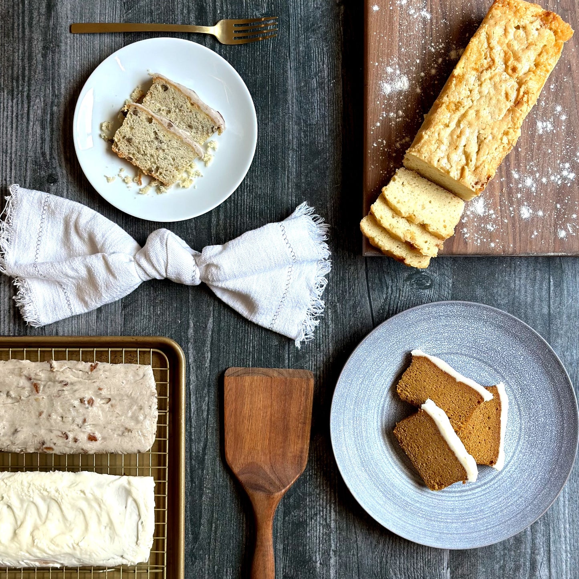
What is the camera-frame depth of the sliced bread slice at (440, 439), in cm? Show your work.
Edge pixels: (425, 401), (476, 480)
Real size parallel to the image plane ≈ 9.6 cm
Size in pixels = √((476 - 425)² + (480 - 401)²) = 94 px
Focal length ≈ 1100 px
Distance = focal length · real size / size in pixels = 1100 · 9.6 / 94 = 112.3 cm
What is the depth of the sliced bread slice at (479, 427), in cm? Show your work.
Edge pixels: (502, 383), (497, 469)
Real size parallel to the image plane ≈ 8.9 cm
Size in pixels = √((502 - 497)² + (469 - 383)²) = 86 px
Distance = focal length · real size / size in pixels = 1100 · 8.9 / 86 = 113.8 cm
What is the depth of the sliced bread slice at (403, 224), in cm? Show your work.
Edge pixels: (372, 204), (437, 254)
Real size parallel to the image plane ≈ 8.1 cm
Size in pixels = √((437 - 372)² + (254 - 204)²) = 82 px
Distance = focal length · real size / size in pixels = 1100 · 8.1 / 82 = 108.7 cm
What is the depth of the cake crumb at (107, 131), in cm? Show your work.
Edge pixels: (106, 120), (107, 141)
Real size parallel to the image plane ≈ 2.1 cm
Size in pixels = √((107 - 106)² + (141 - 120)²) = 21 px
Distance = focal length · real size / size in pixels = 1100 · 2.1 / 21 = 110.0 cm
